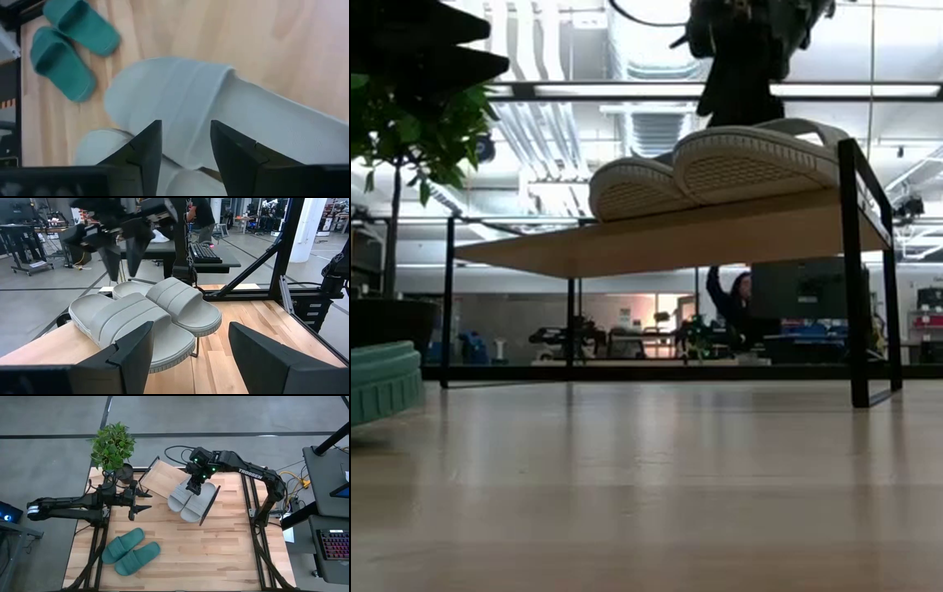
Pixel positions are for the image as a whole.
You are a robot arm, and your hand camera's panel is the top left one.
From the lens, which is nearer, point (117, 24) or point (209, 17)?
point (209, 17)

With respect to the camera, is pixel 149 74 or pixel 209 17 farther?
pixel 209 17

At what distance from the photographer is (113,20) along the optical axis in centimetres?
46.1

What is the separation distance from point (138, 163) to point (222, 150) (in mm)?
43

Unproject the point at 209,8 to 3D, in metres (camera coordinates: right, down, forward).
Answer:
(0.047, -0.114, 0.231)

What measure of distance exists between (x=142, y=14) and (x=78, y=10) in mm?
165

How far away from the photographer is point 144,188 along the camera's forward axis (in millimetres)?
66

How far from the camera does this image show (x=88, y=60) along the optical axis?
1.498ft

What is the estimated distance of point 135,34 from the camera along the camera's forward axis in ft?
1.421

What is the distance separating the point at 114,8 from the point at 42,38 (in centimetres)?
19.6

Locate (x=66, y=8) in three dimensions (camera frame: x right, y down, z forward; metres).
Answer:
(-0.262, -0.216, 0.433)

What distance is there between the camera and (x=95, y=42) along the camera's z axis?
432 millimetres

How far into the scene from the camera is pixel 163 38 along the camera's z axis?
0.410 meters

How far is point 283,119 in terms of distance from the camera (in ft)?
0.597

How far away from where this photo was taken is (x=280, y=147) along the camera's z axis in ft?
0.591

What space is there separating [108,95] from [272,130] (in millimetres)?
186
